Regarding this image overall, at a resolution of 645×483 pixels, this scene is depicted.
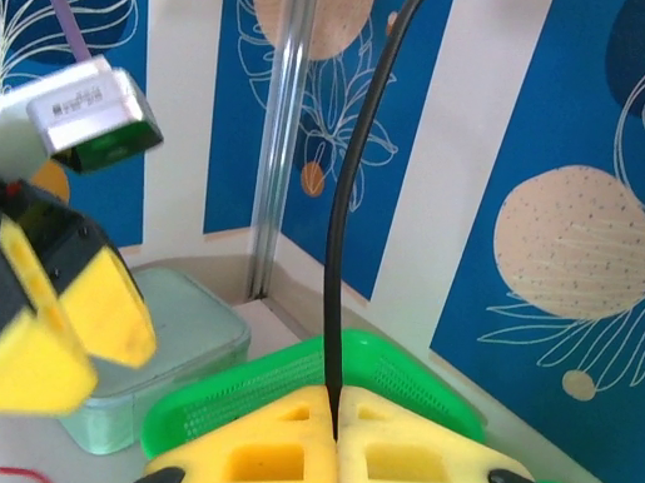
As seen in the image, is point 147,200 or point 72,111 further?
point 147,200

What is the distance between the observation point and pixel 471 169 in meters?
0.604

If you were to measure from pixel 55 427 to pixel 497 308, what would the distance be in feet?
1.883

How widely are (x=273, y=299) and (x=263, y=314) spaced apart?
7.5 cm

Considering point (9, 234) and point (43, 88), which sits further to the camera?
point (43, 88)

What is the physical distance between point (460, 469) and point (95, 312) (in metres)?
0.233

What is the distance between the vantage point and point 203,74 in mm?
741

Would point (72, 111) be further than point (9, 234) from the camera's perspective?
Yes

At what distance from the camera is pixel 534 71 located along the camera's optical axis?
1.724ft

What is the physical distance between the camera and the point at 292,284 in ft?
3.072

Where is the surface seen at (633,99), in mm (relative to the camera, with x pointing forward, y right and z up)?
(457, 294, 135)

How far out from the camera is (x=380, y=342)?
738mm

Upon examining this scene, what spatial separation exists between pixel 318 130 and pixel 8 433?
600mm

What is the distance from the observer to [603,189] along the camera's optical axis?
0.490 m

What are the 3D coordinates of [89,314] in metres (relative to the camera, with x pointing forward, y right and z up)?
(0.253, -0.119, -0.038)

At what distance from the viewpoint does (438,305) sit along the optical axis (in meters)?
0.675

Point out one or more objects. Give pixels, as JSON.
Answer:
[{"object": "black cable", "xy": [346, 189]}]

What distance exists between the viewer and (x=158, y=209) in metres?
0.798
